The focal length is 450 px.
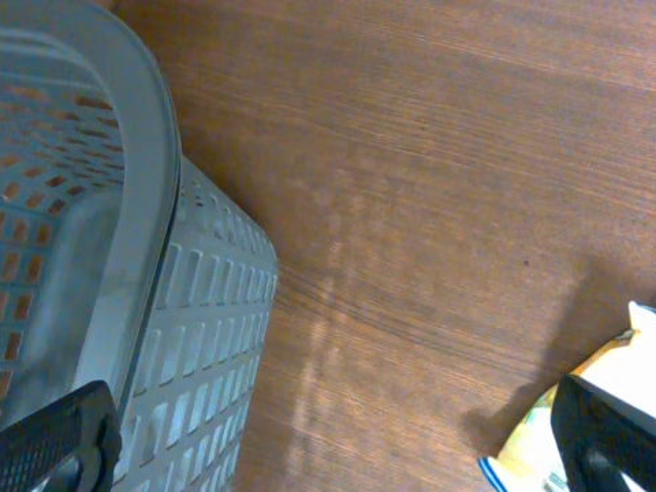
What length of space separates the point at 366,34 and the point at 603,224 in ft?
0.922

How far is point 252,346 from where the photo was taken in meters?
0.369

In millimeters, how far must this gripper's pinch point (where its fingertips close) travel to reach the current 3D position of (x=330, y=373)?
315

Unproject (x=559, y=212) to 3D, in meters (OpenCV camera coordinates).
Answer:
(0.200, -0.029, 0.376)

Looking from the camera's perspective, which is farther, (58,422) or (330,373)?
(330,373)

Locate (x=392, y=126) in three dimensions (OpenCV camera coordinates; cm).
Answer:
(6.1, -11.3, 41.8)

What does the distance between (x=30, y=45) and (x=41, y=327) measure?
1.114 ft

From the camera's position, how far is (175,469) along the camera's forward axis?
0.250m

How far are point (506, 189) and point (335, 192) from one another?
0.505ft

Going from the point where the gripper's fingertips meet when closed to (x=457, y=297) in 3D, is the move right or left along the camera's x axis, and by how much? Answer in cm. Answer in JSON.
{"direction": "right", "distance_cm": 11.1}

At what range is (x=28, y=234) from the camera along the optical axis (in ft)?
1.357

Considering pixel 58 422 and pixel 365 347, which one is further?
pixel 365 347

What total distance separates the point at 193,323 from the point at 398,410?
22.6 centimetres

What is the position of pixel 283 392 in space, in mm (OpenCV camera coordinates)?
(-40, 134, 405)

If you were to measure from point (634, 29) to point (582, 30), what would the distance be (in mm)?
43

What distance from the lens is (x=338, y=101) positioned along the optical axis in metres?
0.433

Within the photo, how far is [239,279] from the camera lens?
293 mm

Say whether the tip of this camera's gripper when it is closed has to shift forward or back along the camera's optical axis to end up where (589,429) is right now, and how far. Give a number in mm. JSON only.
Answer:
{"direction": "back", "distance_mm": 18}

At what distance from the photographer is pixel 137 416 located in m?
0.187

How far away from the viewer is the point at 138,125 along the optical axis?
15.8 centimetres

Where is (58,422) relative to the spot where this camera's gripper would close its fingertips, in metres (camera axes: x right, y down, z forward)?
(-0.049, -0.003, -0.017)

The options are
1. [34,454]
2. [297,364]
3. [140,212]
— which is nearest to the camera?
[34,454]

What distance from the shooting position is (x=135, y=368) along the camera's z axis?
0.154 meters

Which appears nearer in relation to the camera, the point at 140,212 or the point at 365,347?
the point at 140,212

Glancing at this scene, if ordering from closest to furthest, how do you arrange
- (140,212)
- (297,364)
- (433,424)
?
(140,212)
(433,424)
(297,364)

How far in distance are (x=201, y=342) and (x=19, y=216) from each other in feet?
0.885

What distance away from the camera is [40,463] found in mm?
74
